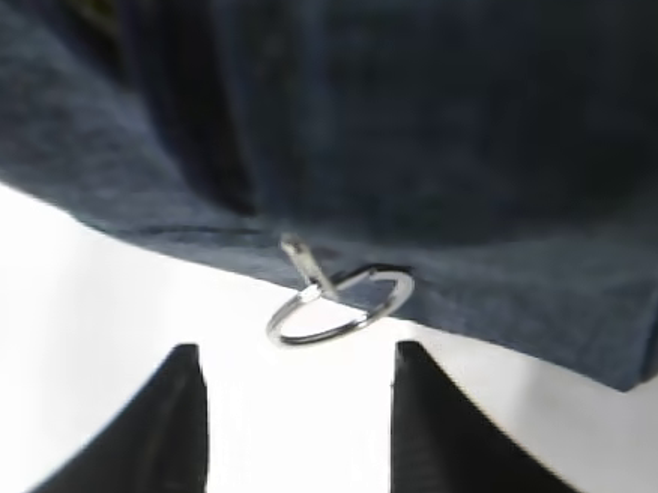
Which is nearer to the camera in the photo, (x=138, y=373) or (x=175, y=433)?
(x=175, y=433)

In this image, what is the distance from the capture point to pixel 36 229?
0.783 feet

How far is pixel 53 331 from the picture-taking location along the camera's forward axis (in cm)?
23.1

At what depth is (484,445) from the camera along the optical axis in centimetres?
8.8

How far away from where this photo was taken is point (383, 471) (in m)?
0.195

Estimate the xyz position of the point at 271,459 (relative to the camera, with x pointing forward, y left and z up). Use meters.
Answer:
(0.203, 0.016, -0.058)

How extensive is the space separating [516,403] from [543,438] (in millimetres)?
10

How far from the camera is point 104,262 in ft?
0.753

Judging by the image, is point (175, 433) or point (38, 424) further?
point (38, 424)

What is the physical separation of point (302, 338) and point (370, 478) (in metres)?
0.041

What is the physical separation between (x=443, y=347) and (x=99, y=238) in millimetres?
113

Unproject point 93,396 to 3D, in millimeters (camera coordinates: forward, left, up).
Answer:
(222, 71, -45)

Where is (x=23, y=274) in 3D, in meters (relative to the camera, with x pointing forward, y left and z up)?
(0.237, 0.099, -0.009)

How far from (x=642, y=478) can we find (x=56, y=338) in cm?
16.9

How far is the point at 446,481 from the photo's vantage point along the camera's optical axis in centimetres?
8.4

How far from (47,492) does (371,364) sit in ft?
0.421

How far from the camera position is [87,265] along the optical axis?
231mm

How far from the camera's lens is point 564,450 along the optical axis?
184 mm

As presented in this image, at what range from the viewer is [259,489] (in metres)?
0.203

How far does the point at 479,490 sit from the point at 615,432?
118 millimetres
